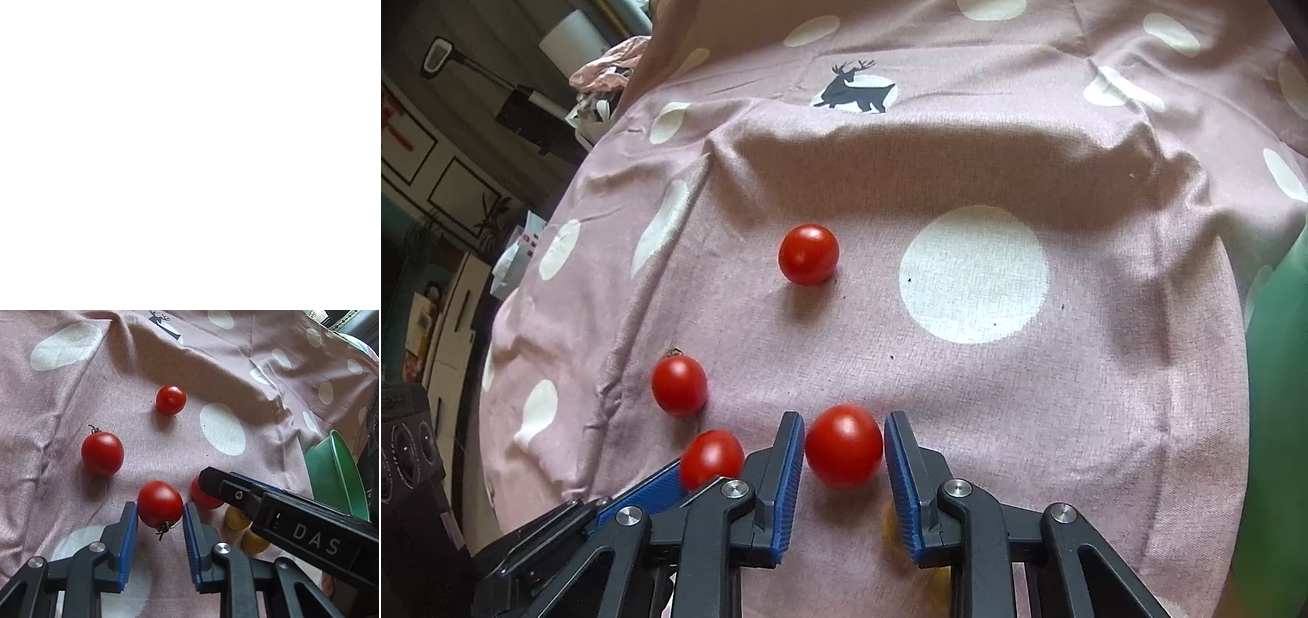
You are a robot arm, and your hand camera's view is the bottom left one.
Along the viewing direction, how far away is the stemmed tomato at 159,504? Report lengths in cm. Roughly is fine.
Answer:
11 cm
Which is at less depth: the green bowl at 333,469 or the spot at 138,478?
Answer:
the spot at 138,478
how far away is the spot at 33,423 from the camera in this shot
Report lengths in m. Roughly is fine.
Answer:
0.09 m
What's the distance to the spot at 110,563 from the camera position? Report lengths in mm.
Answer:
70 mm
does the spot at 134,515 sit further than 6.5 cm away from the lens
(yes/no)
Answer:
yes
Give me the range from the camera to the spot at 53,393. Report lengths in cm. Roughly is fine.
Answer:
10 cm
